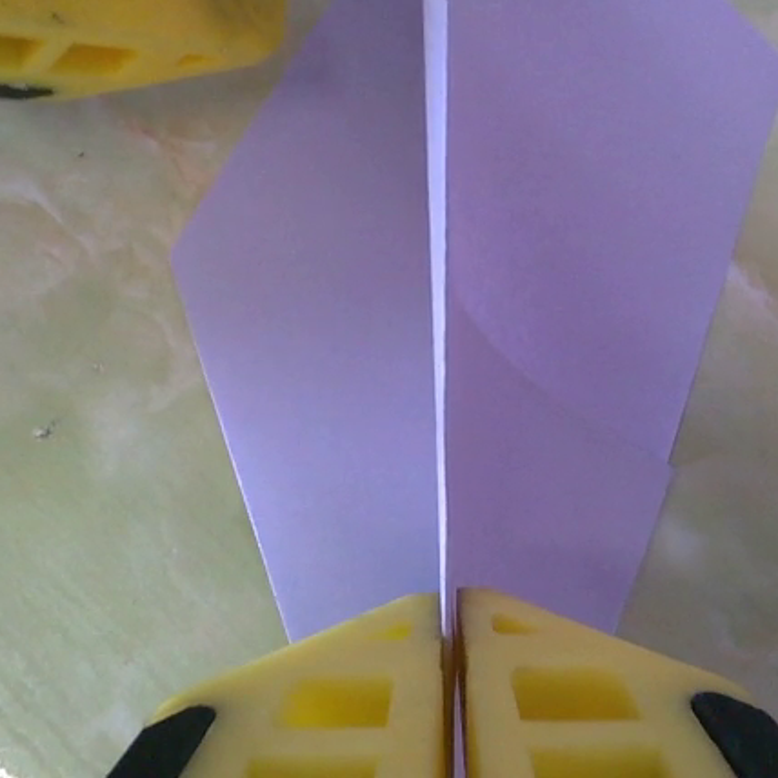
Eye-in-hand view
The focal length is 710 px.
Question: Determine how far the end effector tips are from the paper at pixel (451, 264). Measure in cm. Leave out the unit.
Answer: 6.7

